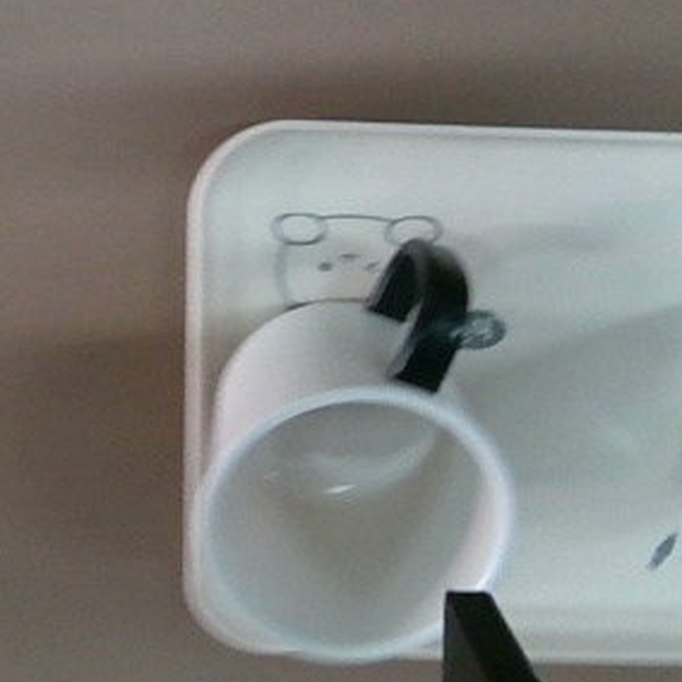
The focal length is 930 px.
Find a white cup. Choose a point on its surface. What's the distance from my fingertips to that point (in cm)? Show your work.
Where the fingertips would meet: at (175, 616), depth ~ 16.4 cm
White cup: at (356, 495), depth ~ 36.9 cm
Forward = object depth - fingertip depth = 36.9 - 16.4 = 20.5 cm
Right of the fingertips ~ 5.9 cm
Down from the fingertips ~ 2.9 cm
Straight-line distance = sqrt(forward**2 + right**2 + down**2) = sqrt(20.5**2 + 5.9**2 + 2.9**2) = 21.5 cm
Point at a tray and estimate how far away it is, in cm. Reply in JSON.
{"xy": [601, 241], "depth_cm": 33.8}
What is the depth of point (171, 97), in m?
0.32
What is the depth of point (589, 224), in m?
0.34
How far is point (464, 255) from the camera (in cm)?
34.0
